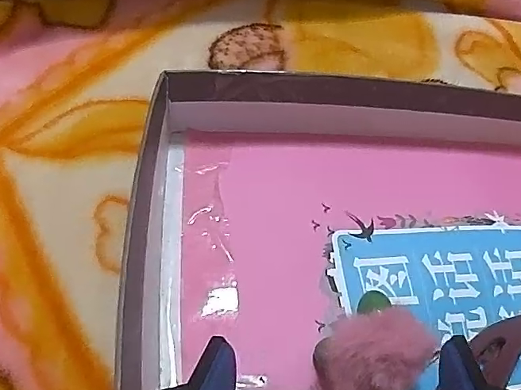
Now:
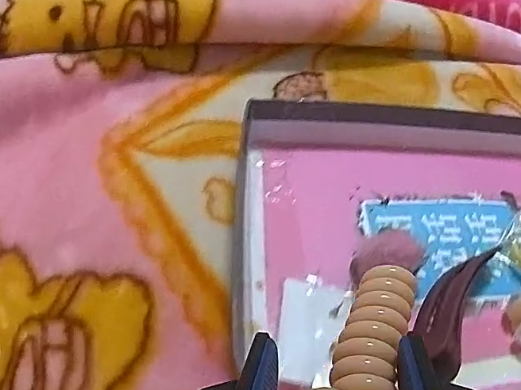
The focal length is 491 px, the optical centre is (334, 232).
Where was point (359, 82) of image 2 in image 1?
[330, 38]
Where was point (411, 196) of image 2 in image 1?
[405, 222]
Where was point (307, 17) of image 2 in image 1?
out of view
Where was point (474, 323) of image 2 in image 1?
out of view
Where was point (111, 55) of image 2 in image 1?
out of view
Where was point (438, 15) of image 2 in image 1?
out of view
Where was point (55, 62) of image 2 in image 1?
out of view
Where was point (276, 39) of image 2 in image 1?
out of view
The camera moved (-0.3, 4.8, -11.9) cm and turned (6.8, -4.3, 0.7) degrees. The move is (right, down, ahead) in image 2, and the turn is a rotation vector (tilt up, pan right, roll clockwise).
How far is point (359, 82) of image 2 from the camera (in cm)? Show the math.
Same point in image 1: (330, 38)
Lens distortion: too large to triangulate
Estimated depth ≈ 44.8 cm
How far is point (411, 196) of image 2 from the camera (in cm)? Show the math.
Same point in image 1: (405, 222)
Lens distortion: small
Without the rotation = (405, 222) rotated by (-6.8, 4.3, -0.7) degrees = (444, 280)
Shift in y = 280 - 196 = 84 px
Pixels from centre = 280 - 232 = 48 px
Depth = (focal length · move down - pixels from centre · move ahead) / shift = (491 · 4.8 - 48 · (-11.9)) / 84 = (2356.8 - (-571.2)) / 84 = 2928 / 84 = 34.9 cm
